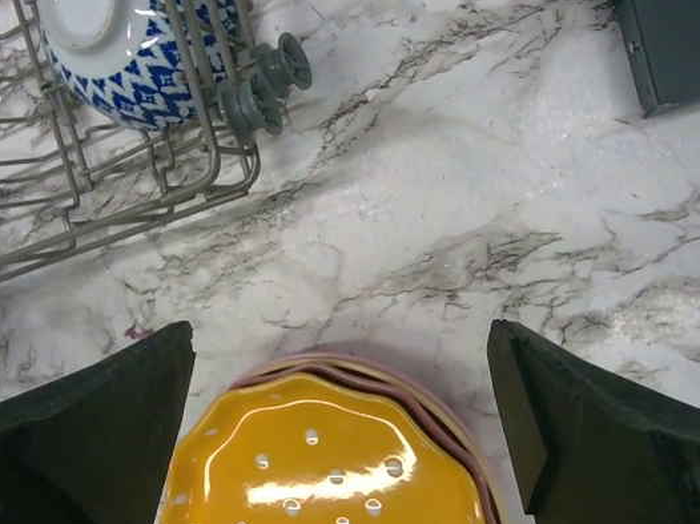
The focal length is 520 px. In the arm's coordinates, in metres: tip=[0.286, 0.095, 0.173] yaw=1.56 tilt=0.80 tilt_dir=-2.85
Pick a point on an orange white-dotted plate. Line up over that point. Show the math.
Orange white-dotted plate: pixel (304, 480)
Where the gripper would land: (437, 271)
Gap right in the image ≈ -0.068 m
Gap up in the image ≈ -0.116 m
Image right, in the arm's axes = (cos(yaw), sin(yaw)) = (cos(1.56), sin(1.56)) = (0.011, 1.000)
Image up, in the arm's axes = (-sin(yaw), cos(yaw)) = (-1.000, 0.011)
Move = gap right · image right + gap up · image up = -0.068 · (0.011, 1.000) + (-0.116) · (-1.000, 0.011) = (0.115, -0.069) m
Target = tip + move = (0.286, 0.095) + (0.115, -0.069) = (0.401, 0.026) m
Distance to move = √(0.115² + (-0.069)²) = 0.134 m
Lined up before moving (within 0.02 m)? 0.134 ≥ 0.02, so no
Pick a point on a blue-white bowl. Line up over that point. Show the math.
Blue-white bowl: pixel (112, 45)
Where the gripper would land: (437, 271)
Gap right in the image ≈ -0.154 m
Gap up in the image ≈ 0.121 m
Image right, in the arm's axes = (cos(yaw), sin(yaw)) = (cos(1.56), sin(1.56)) = (0.011, 1.000)
Image up, in the arm's axes = (-sin(yaw), cos(yaw)) = (-1.000, 0.011)
Move = gap right · image right + gap up · image up = -0.154 · (0.011, 1.000) + 0.121 · (-1.000, 0.011) = (-0.123, -0.153) m
Target = tip + move = (0.286, 0.095) + (-0.123, -0.153) = (0.163, -0.058) m
Distance to move = √((-0.123)² + (-0.153)²) = 0.196 m
Lined up before moving (within 0.02 m)? 0.196 ≥ 0.02, so no
